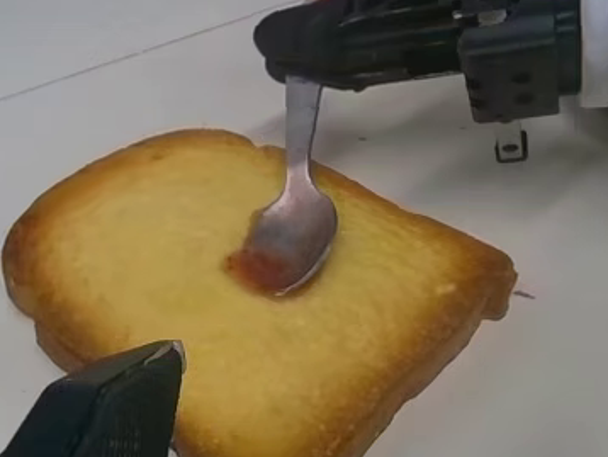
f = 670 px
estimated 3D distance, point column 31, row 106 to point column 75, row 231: 11.5 centimeters
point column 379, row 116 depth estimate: 29.4 centimeters
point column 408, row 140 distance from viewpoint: 28.0 centimeters
